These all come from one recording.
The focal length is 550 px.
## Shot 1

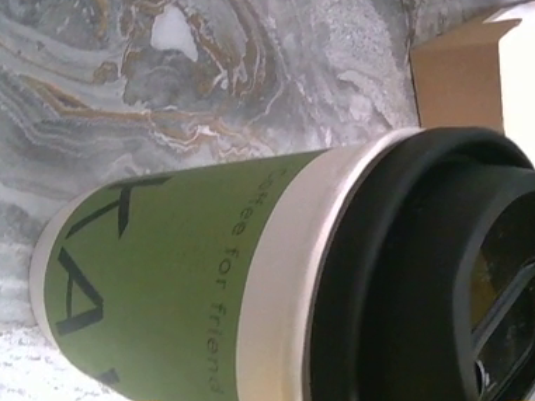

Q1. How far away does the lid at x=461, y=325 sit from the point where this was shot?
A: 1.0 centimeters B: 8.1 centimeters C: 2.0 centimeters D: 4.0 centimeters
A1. B

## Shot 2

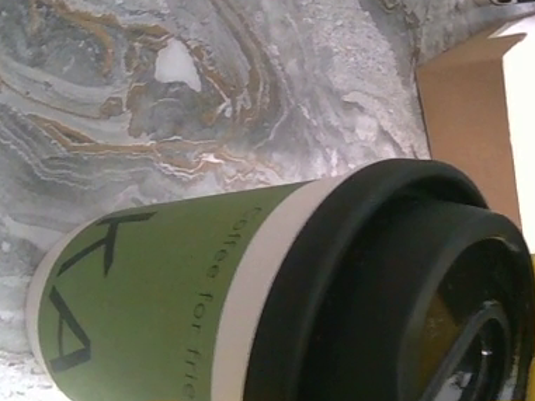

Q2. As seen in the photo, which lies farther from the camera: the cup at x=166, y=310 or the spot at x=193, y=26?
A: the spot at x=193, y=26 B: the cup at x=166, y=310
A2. A

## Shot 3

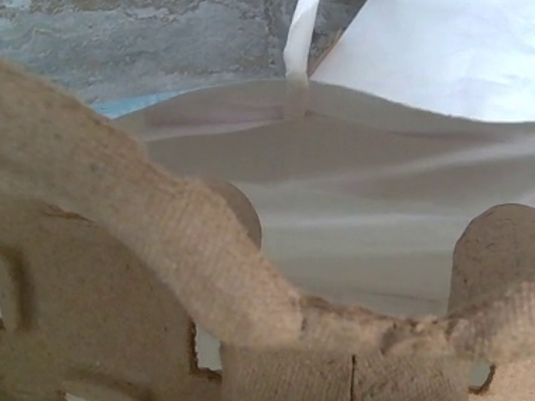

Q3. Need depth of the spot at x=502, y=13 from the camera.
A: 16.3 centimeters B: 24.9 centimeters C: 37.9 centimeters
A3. C

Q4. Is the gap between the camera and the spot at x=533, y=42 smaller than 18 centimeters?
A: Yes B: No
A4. B

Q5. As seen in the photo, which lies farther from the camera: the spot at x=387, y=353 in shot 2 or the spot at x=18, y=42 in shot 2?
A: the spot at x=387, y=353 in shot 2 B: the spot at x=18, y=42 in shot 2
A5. B

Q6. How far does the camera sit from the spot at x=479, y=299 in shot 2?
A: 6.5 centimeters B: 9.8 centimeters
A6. B

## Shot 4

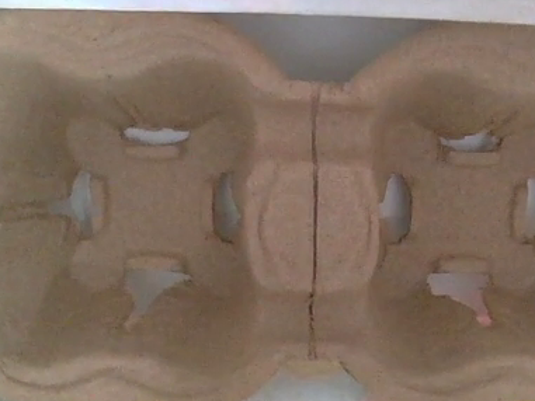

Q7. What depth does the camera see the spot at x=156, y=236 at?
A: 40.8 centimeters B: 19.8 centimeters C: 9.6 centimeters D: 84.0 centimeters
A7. B

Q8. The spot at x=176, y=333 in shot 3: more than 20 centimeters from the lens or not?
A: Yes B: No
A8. B

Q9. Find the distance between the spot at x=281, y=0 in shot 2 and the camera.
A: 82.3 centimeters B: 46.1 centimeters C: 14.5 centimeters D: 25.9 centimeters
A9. D

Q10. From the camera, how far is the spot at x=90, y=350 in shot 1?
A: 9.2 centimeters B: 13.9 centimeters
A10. B

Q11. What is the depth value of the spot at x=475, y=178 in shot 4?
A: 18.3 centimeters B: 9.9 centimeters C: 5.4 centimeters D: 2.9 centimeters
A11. A

